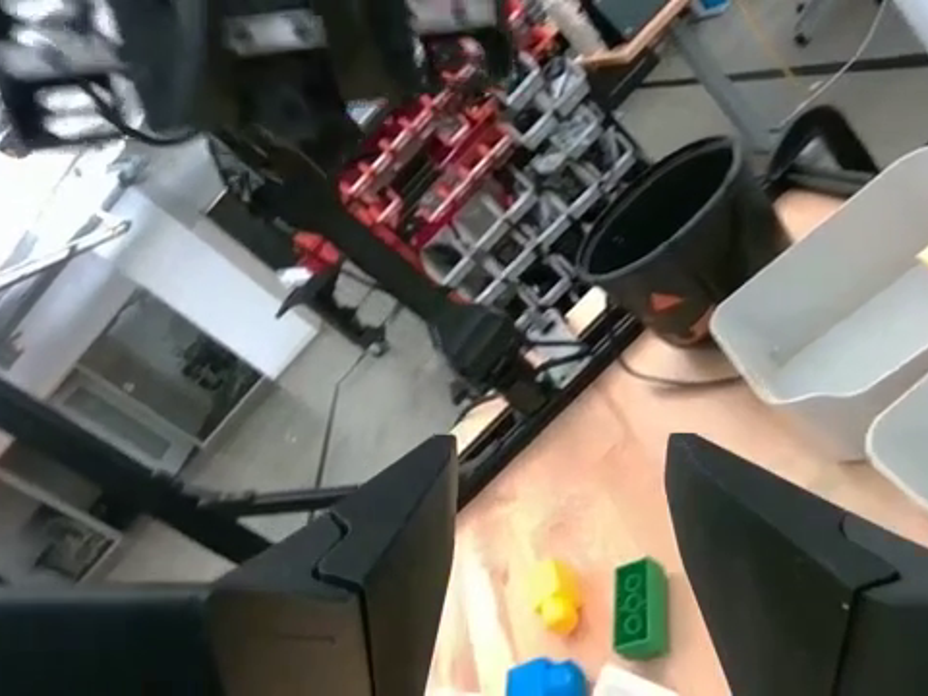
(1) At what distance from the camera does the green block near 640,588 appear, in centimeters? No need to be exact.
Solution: Approximately 45 cm
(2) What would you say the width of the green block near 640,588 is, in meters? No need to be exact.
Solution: Approximately 0.04 m
